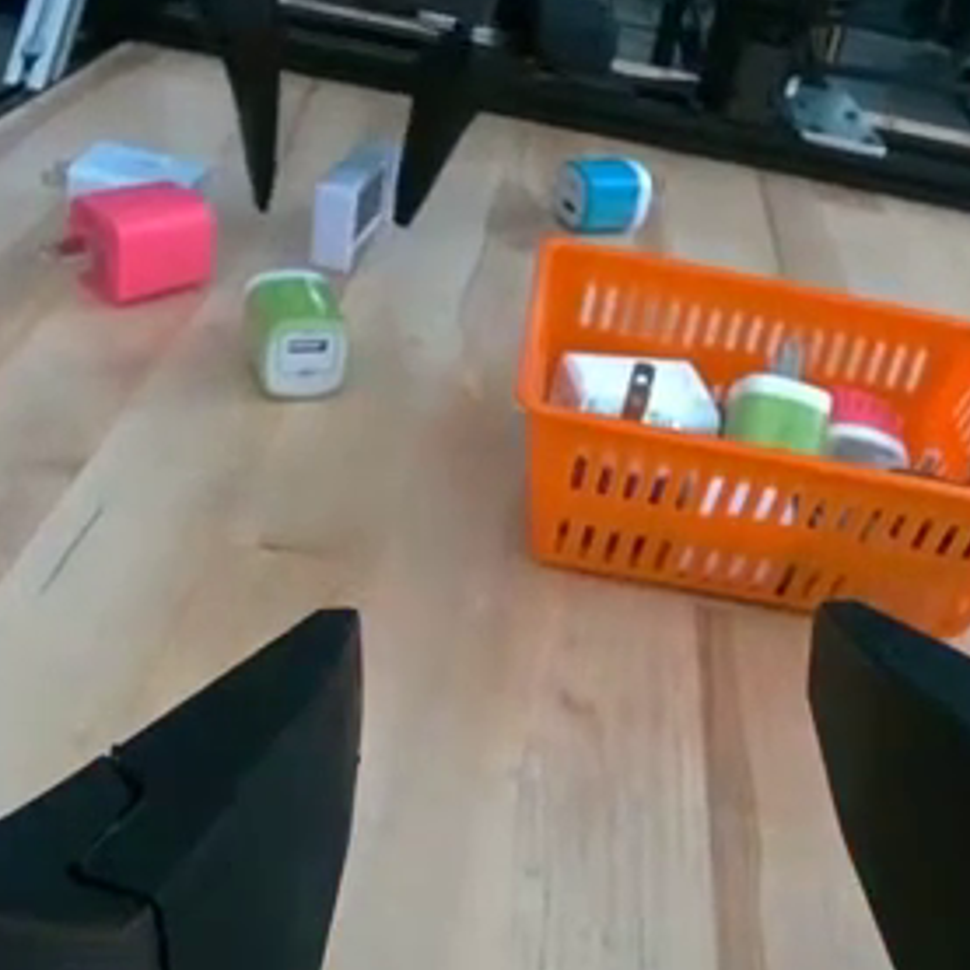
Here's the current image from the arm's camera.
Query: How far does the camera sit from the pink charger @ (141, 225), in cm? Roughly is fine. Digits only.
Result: 39
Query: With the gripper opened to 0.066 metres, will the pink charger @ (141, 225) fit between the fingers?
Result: Yes.
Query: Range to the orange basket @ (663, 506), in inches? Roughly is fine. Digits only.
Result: 12
